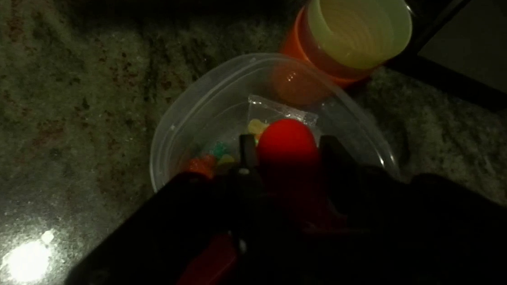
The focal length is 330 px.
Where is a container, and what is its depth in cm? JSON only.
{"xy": [349, 34], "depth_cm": 24.5}
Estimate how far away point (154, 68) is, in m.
0.313
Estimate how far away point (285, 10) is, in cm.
37.4
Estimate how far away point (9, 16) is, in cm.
29.2
